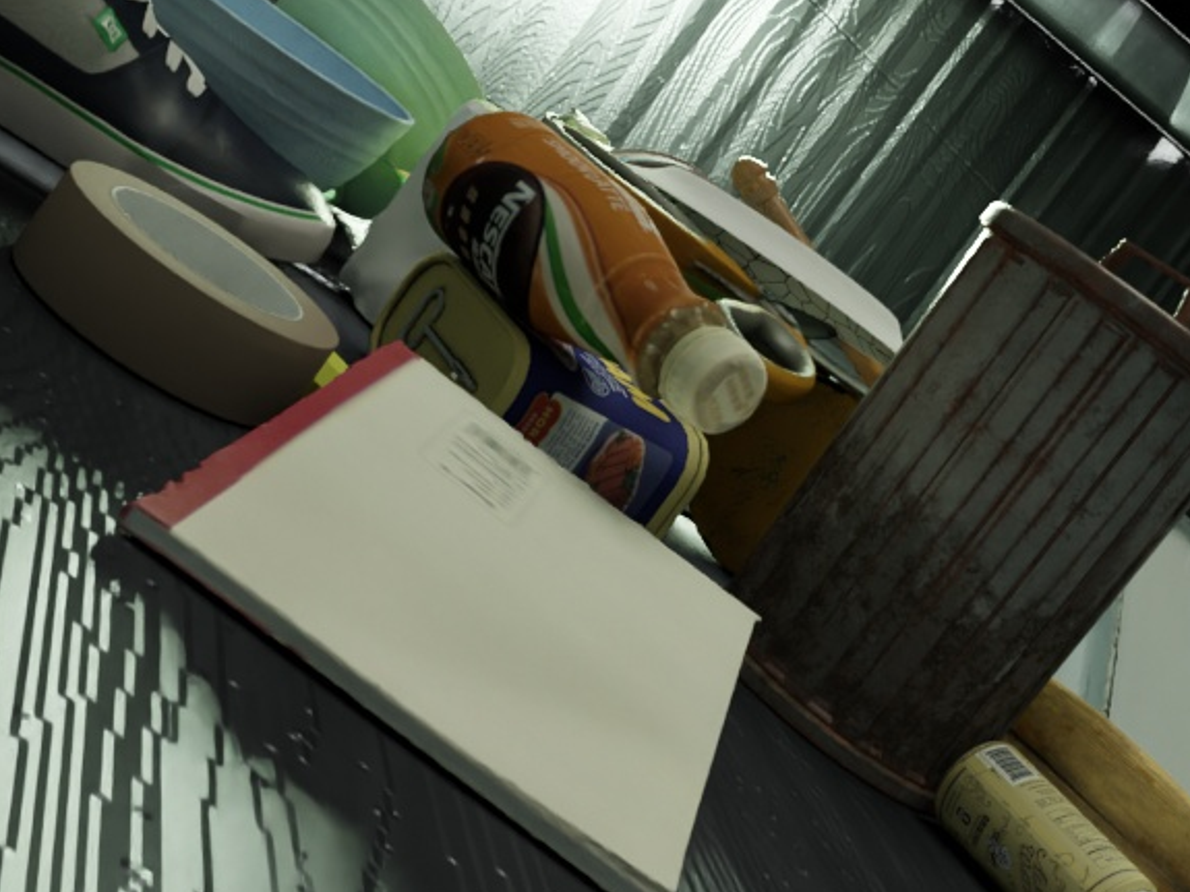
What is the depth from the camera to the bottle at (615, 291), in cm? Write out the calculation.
Edges: (450, 126), (745, 422)
Real size across the line of sight ≈ 14.7 cm
Apparent size = √((745 - 450)² + (422 - 126)²) = 418 px
Focal length ≈ 1900 px
Depth = focal length · real size / apparent size = 1900 · 14.7 / 418 = 66.8 cm
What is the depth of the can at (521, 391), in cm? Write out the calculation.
Edges: (400, 288), (698, 491)
Real size across the line of sight ≈ 13.8 cm
Apparent size = √((698 - 400)² + (491 - 288)²) = 361 px
Depth = focal length · real size / apparent size = 1900 · 13.8 / 361 = 72.6 cm
